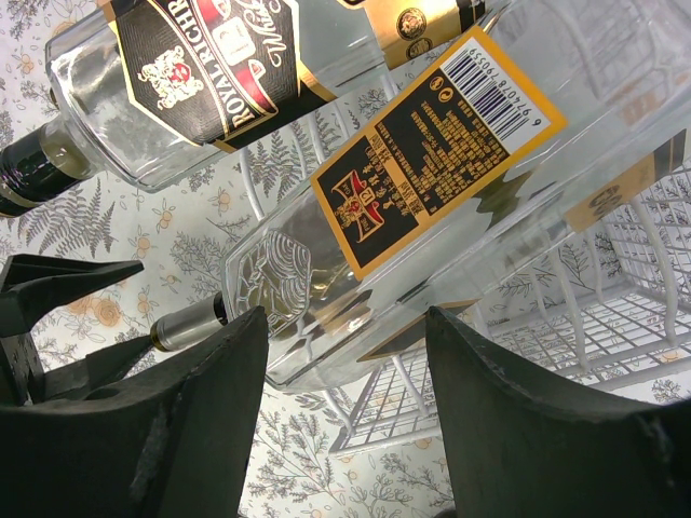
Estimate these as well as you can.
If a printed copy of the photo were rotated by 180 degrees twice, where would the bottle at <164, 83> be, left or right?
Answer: Left.
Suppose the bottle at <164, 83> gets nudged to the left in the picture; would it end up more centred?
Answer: No.
